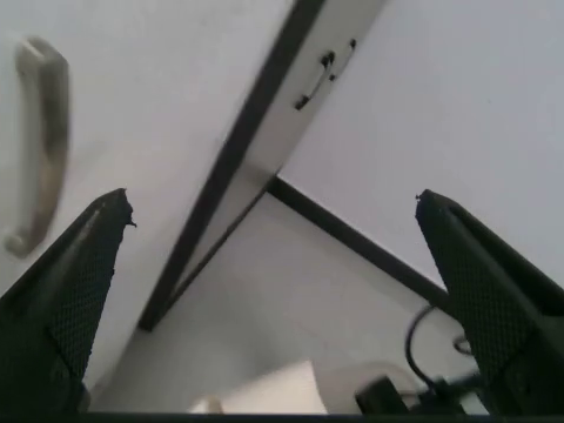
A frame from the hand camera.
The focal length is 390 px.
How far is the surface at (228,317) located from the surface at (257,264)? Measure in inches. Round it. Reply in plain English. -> The real-world distance between the surface at (228,317) and the surface at (257,264) is approximately 6 inches.
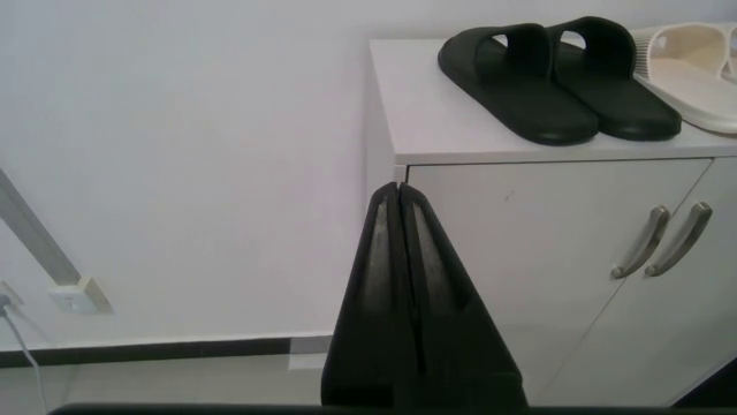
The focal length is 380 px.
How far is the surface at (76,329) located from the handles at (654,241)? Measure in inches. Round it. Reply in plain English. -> The real-world distance between the surface at (76,329) and the handles at (654,241) is approximately 38 inches.
